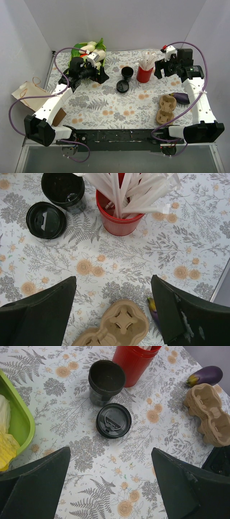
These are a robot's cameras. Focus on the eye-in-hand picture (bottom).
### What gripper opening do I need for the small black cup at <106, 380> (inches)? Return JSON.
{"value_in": 3.5}

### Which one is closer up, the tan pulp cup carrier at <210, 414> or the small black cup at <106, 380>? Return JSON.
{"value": "small black cup"}

